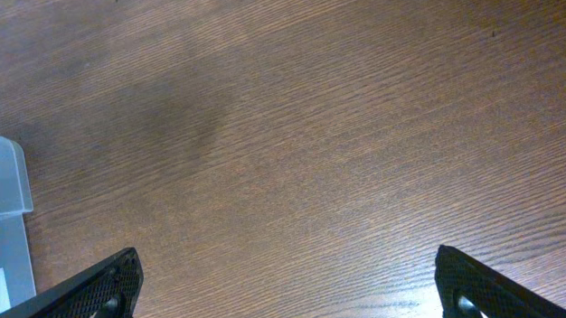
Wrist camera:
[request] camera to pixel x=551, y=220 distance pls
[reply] 247 mm
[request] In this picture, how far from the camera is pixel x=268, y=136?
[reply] 267 mm
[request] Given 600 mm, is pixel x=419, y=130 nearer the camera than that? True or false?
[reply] True
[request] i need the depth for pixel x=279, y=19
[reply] 284 mm
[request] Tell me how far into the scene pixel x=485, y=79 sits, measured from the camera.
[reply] 268 mm
